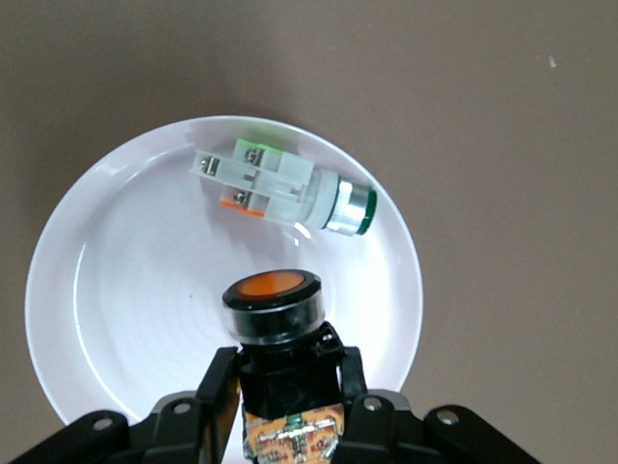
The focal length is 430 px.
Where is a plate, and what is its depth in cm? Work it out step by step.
Location: (139, 255)
Edges: (26, 287), (412, 240)
Span in pixels = √((412 − 26)² + (287 − 240)²) = 389 px
Real span ≈ 17.7 cm
Distance from the camera = focal length × real span ÷ span in pixels = 430 × 17.7 ÷ 389 = 19.6 cm
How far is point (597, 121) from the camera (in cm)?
23.6
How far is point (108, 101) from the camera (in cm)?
20.0
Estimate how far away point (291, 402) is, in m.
0.143
